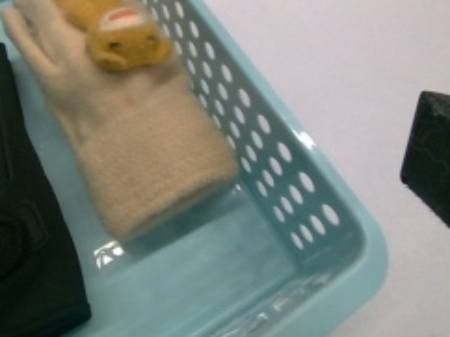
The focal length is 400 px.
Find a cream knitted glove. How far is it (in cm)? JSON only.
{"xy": [155, 153], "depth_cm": 19.3}
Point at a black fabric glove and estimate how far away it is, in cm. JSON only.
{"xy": [12, 291], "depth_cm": 18.1}
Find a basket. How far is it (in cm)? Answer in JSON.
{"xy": [263, 265], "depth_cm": 20.7}
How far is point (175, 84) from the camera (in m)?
0.216
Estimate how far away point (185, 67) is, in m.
0.233
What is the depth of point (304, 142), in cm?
15.3
